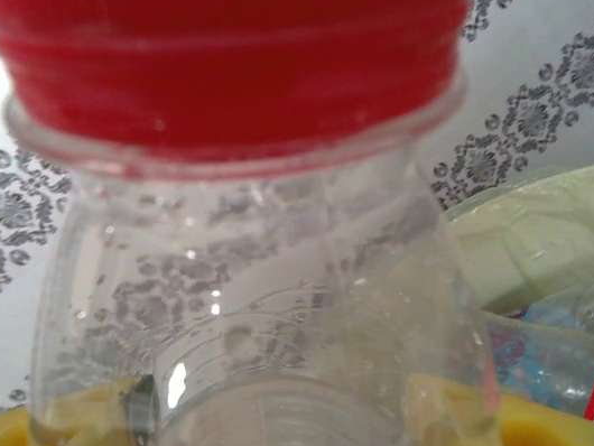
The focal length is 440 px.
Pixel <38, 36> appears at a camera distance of 29 centimetres.
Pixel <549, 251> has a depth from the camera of 25 centimetres.
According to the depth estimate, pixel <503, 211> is 24 centimetres from the camera.
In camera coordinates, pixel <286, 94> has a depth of 34 centimetres.
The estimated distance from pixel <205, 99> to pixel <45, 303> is 22 centimetres.
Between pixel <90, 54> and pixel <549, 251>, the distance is 31 centimetres.
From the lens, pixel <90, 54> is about 29 centimetres away.
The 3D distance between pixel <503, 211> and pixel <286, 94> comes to 18 centimetres.
